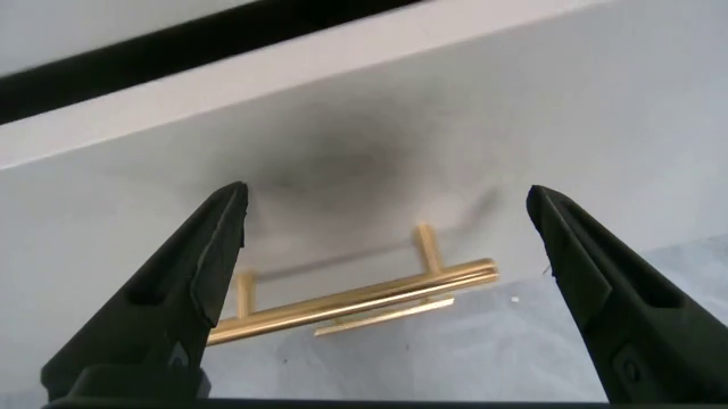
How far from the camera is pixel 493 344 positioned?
0.573 meters

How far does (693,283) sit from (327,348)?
0.573 metres

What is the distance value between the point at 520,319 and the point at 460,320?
0.092m

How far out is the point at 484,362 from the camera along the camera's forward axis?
56.4 centimetres

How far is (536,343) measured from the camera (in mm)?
562

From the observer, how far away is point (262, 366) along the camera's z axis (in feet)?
2.057

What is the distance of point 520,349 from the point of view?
22.14 inches

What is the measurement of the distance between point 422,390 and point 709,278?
46.3 cm

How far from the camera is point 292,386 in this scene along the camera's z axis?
1.981 feet

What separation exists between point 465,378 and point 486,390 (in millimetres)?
32

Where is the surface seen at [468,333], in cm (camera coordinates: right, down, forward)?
(16.8, 20.8, 58.7)

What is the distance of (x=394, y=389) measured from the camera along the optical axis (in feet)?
1.881

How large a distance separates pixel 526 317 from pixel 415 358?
0.605ft

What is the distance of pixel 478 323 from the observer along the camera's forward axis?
1.936ft

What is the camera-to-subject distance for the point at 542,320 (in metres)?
0.574

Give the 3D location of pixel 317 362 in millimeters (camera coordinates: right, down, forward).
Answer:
(-71, 266, 611)

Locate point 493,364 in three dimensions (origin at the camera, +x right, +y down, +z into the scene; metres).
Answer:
(0.199, 0.247, 0.561)

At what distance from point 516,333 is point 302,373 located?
0.349 m
